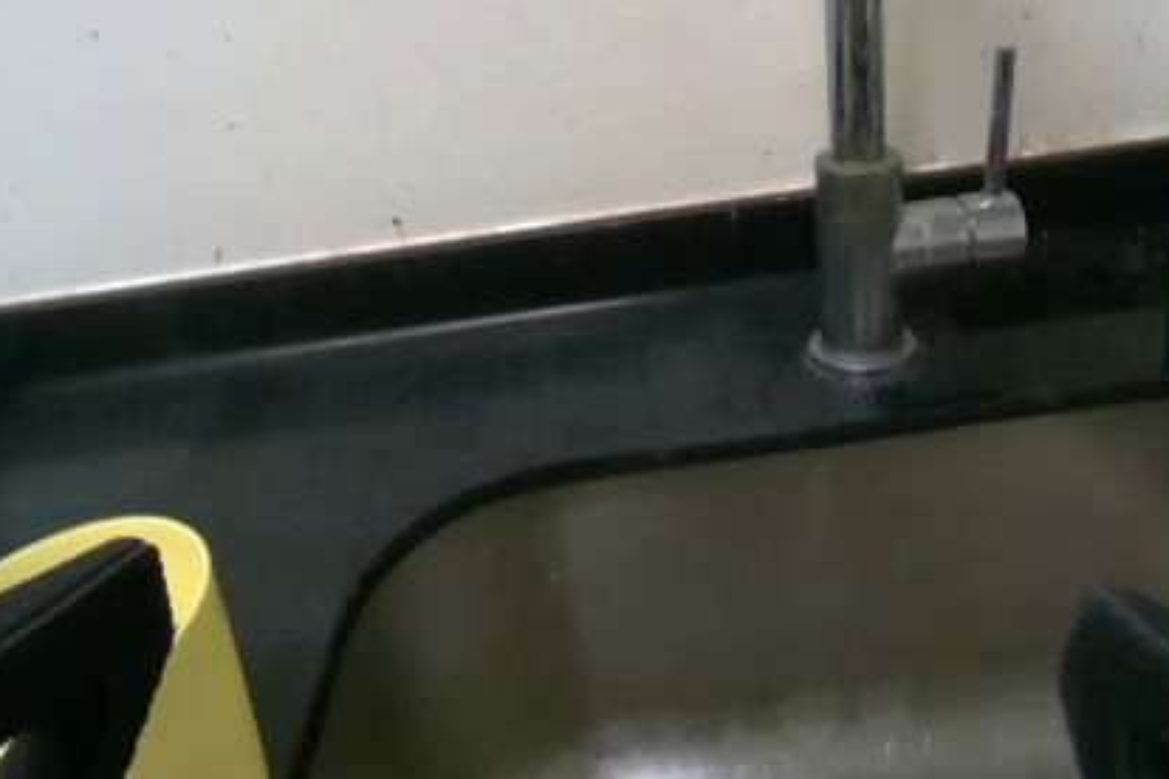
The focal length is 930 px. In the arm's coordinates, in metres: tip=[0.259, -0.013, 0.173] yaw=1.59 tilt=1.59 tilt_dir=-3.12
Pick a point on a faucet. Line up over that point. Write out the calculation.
Faucet: pixel (885, 238)
Going straight down, the gripper lands: below the picture
Error right in the picture ≈ 0.093 m
Error up in the picture ≈ 0.300 m
Picture right, in the arm's axes = (cos(yaw), sin(yaw)) = (cos(1.59), sin(1.59)) = (-0.019, 1.000)
Picture up, in the arm's axes = (-sin(yaw), cos(yaw)) = (-1.000, -0.019)
Move = error right × picture right + error up × picture up = 0.093 × (-0.019, 1.000) + 0.300 × (-1.000, -0.019) = (-0.302, 0.087) m
Goal = tip + move = (0.259, -0.013) + (-0.302, 0.087) = (-0.043, 0.074) m
Length of the move = √((-0.302)² + 0.087²) = 0.314 m
Lined up already (within 0.02 m)? 0.314 ≥ 0.02, so no
